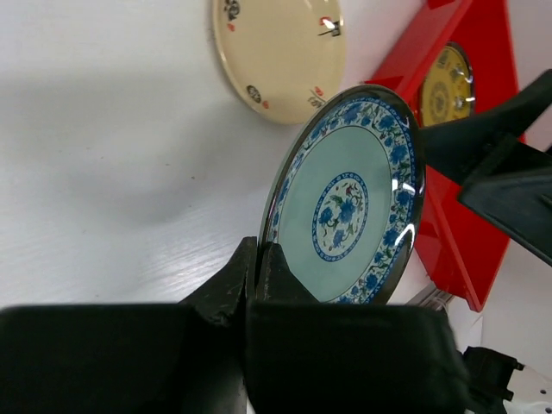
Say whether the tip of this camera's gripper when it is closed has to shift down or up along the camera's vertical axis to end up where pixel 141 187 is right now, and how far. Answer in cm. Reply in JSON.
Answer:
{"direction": "up", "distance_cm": 3.3}

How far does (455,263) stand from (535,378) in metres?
0.18

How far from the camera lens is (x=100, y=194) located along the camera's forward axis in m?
0.23

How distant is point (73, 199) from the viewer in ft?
0.72

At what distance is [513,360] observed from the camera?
0.48m

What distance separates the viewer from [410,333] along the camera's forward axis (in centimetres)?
3.2

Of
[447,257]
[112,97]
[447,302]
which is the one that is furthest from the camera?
[447,302]

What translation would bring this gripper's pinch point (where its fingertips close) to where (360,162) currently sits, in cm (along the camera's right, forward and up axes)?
(5.4, 4.3, 4.4)

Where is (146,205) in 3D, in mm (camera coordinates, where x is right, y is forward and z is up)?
(-96, 250, 3)

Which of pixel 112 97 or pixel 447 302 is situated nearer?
pixel 112 97

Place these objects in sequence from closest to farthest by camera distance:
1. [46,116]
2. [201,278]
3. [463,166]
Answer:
[46,116] → [463,166] → [201,278]

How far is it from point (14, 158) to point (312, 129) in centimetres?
17.5

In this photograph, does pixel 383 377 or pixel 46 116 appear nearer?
pixel 383 377

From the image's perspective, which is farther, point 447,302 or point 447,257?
point 447,302

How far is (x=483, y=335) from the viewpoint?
80.0cm

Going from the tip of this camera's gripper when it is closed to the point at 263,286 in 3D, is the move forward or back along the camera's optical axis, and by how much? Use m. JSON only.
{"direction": "back", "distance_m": 0.058}

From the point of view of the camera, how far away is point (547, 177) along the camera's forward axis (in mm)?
158

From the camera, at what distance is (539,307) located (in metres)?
0.69

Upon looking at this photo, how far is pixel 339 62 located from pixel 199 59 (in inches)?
6.14

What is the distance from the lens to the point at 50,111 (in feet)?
0.67

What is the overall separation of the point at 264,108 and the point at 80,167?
0.499 ft

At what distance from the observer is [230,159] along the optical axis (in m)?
0.29

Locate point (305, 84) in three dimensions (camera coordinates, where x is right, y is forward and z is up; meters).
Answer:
(0.029, 0.332, 0.124)

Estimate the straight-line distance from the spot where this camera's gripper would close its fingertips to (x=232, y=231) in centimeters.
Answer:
15.8

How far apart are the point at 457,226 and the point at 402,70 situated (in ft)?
1.17

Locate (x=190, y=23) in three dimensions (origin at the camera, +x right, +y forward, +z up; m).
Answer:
(-0.064, 0.252, 0.140)

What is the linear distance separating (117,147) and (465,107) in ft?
1.51
